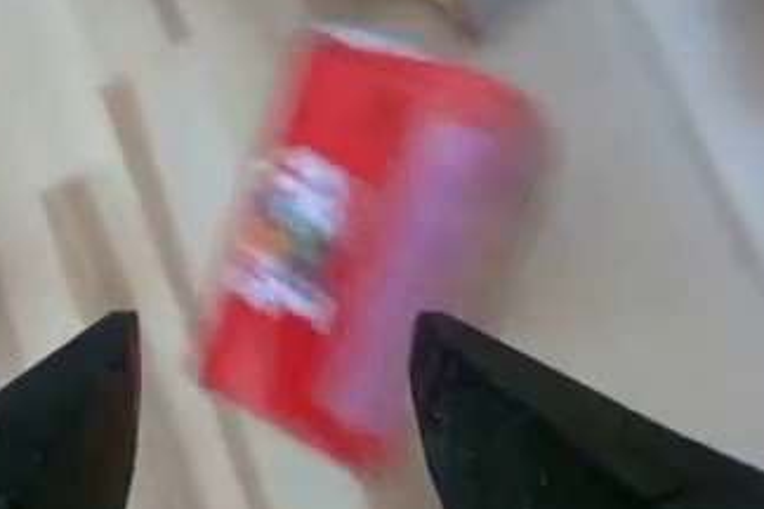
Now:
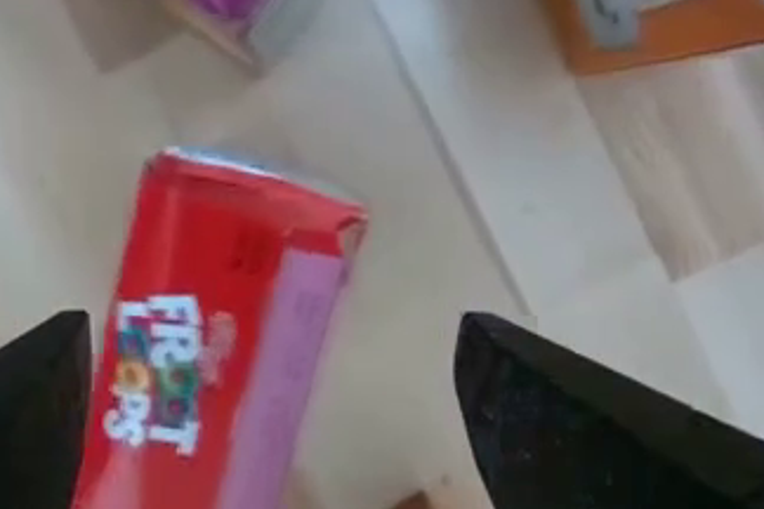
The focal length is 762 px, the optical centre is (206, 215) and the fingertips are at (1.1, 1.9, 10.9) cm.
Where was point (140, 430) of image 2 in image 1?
[274, 295]
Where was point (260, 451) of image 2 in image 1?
[388, 332]
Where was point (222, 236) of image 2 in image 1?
[361, 99]
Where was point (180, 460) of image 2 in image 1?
[311, 335]
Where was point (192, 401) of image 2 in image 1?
[324, 271]
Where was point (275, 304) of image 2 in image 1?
[411, 173]
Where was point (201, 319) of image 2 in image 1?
[335, 184]
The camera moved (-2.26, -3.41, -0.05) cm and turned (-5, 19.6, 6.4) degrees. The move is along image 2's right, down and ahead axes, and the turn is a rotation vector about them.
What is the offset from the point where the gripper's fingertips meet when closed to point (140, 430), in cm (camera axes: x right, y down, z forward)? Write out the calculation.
In image 1: (274, 295)
Lens distortion: small
With the camera's turn undone = (274, 295) rotated by (5, -19.6, -6.4) degrees = (15, 236)
Disparity in y = 236 − 430 = -194 px
Pixels from centre = 236 − 215 = 21 px
Depth = (focal length × move down − pixels from centre × move ahead) ÷ disparity = (762 × (-3.41) − 21 × (-0.05)) ÷ (-194) = (-2598.42 − (-1.05)) ÷ (-194) = -2597.37 ÷ (-194) = 13.4 cm
Right of the camera = (x − centre x) × depth ÷ focal length = (140 − 206) × 13.4 ÷ 762 = -1.2 cm
Down from the camera = (y − centre y) × depth ÷ focal length = (430 − 215) × 13.4 ÷ 762 = 3.8 cm
Offset = (right, down, depth) − fingertips = (-1.2, 3.8, 13.4) − (1.1, 1.9, 10.9) = (-2.3, 1.9, 2.5) cm
Between the fingers? no
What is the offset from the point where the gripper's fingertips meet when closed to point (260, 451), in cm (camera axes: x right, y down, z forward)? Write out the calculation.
In image 1: (388, 332)
Lens distortion: small
With the camera's turn undone = (388, 332) rotated by (5, -19.6, -6.4) degrees = (131, 256)
Disparity in y = 256 − 451 = -195 px
Pixels from centre = 256 − 215 = 41 px
Depth = (focal length × move down − pixels from centre × move ahead) ÷ disparity = (762 × (-3.41) − 41 × (-0.05)) ÷ (-195) = (-2598.42 − (-2.05)) ÷ (-195) = -2596.37 ÷ (-195) = 13.3 cm
Right of the camera = (x − centre x) × depth ÷ focal length = (260 − 206) × 13.3 ÷ 762 = 0.9 cm
Down from the camera = (y − centre y) × depth ÷ focal length = (451 − 215) × 13.3 ÷ 762 = 4.1 cm
Offset = (right, down, depth) − fingertips = (0.9, 4.1, 13.3) − (1.1, 1.9, 10.9) = (-0.2, 2.2, 2.4) cm
Between the fingers? no
